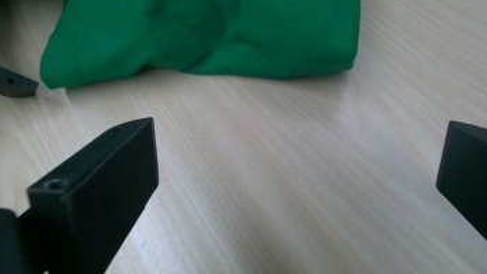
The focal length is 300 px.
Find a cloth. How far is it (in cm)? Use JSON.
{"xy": [230, 3], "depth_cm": 16.6}
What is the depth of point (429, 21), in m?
0.21
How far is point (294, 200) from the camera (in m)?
0.15
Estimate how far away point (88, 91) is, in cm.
18.9
